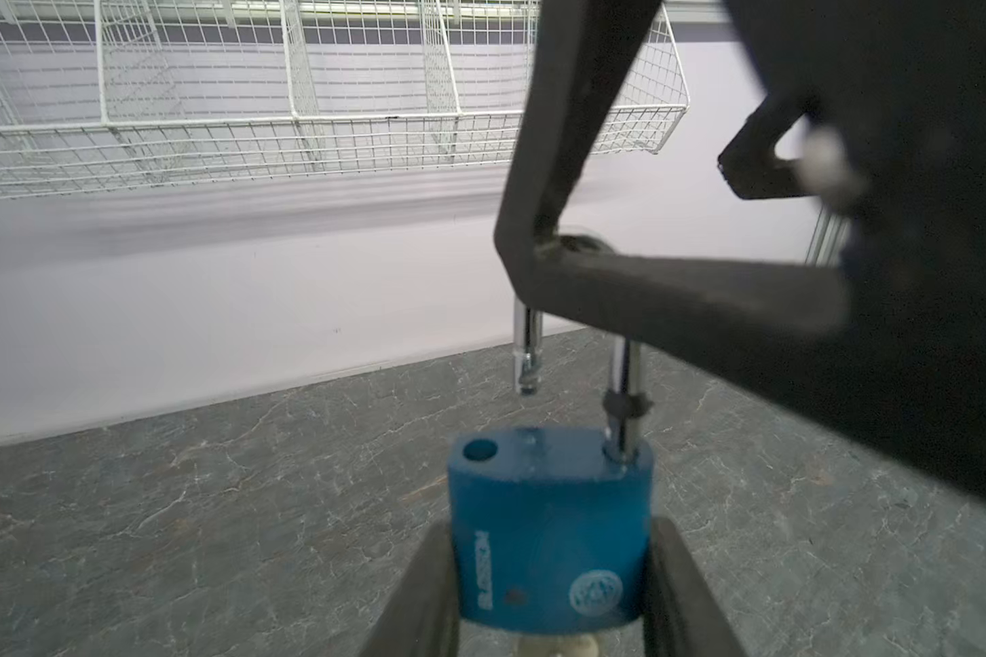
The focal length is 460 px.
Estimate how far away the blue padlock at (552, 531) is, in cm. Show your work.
Actual size ≈ 3.5 cm
Edges: (452, 531), (649, 531)
Size in the image = 649 − 452 = 197 px
Distance from the camera = focal length × actual size ÷ size in the image = 460 × 3.5 ÷ 197 = 8.2 cm
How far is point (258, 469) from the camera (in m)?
0.448
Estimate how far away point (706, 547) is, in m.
0.388
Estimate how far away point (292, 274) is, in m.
0.534
